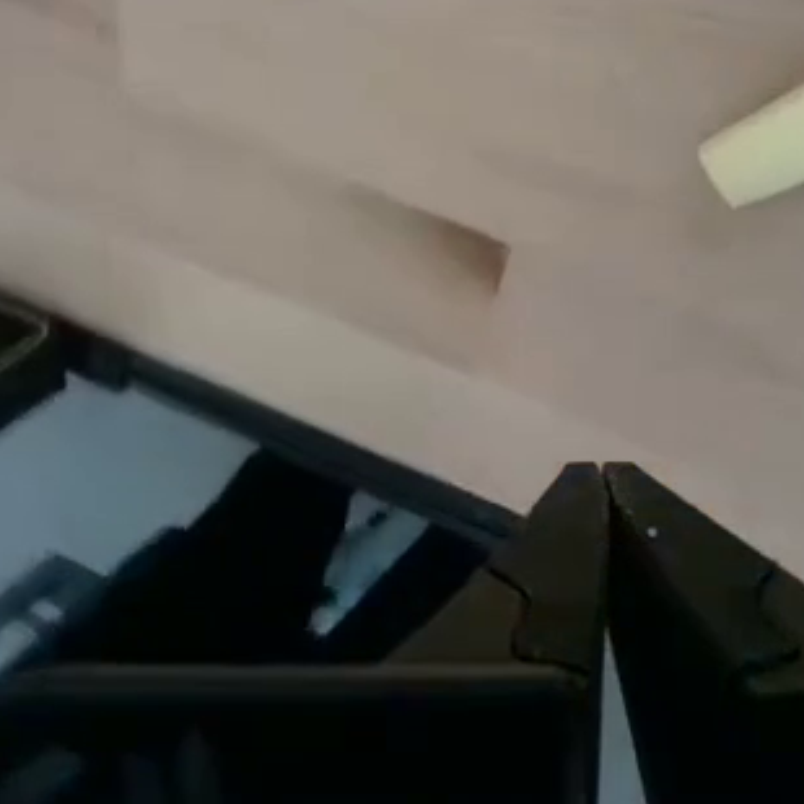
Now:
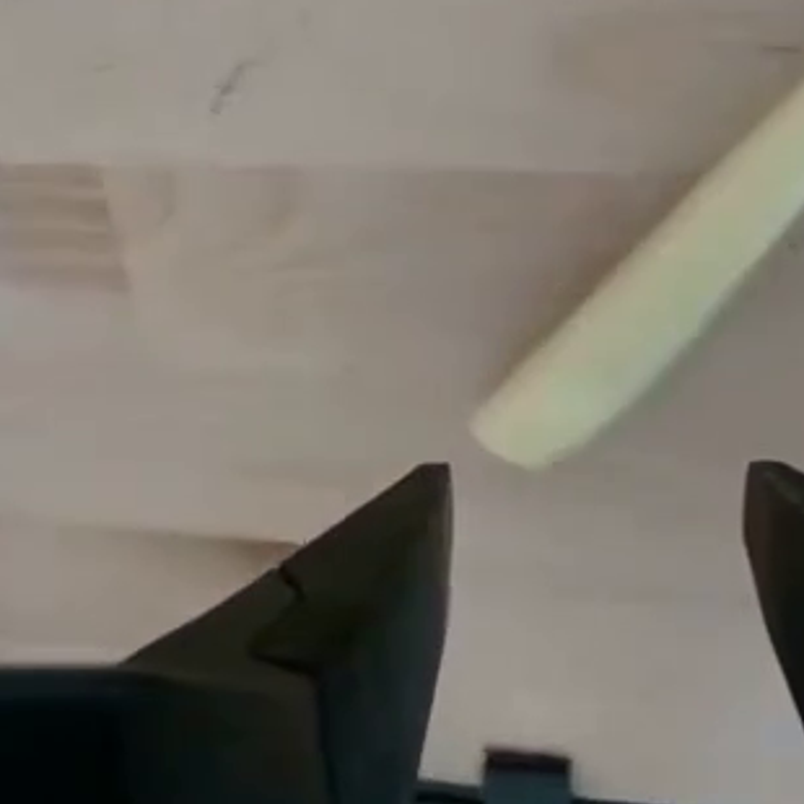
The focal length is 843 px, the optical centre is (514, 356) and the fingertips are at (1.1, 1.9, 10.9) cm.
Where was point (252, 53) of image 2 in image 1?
out of view
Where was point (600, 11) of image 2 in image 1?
out of view
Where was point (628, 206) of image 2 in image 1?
out of view
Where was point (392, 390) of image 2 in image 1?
[636, 110]
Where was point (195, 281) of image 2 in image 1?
out of view
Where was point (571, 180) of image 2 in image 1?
out of view
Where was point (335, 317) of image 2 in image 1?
[618, 33]
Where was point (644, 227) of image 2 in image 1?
out of view
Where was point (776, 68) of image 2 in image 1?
out of view
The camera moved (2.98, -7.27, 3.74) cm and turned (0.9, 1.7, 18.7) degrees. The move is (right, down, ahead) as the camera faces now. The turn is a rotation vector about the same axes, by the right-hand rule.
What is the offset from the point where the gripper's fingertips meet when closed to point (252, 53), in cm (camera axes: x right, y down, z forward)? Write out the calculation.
In image 1: out of view, so can't triangulate
Depth by eye ≈ 14.7 cm
Right of the camera = (x - centre x) · depth / focal length = (252 - 514) · 14.7 / 843 = -4.6 cm
Down from the camera = (y - centre y) · depth / focal length = (53 - 356) · 14.7 / 843 = -5.3 cm
From the fingertips = (right, down, depth) - fingertips = (-4.6, -5.3, 14.7) - (1.1, 1.9, 10.9) = (-5.7, -7.2, 3.8) cm
If I closed now, would that point be between the fingertips? no
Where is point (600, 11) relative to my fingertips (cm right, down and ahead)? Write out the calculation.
In image 1: out of view, so can't triangulate
Depth by eye ≈ 13.6 cm
Right of the camera = (x - centre x) · depth / focal length = (600 - 514) · 13.6 / 843 = 1.4 cm
Down from the camera = (y - centre y) · depth / focal length = (11 - 356) · 13.6 / 843 = -5.6 cm
From the fingertips = (right, down, depth) - fingertips = (1.4, -5.6, 13.6) - (1.1, 1.9, 10.9) = (0.3, -7.5, 2.7) cm
If I closed now, would that point be between the fingertips? no
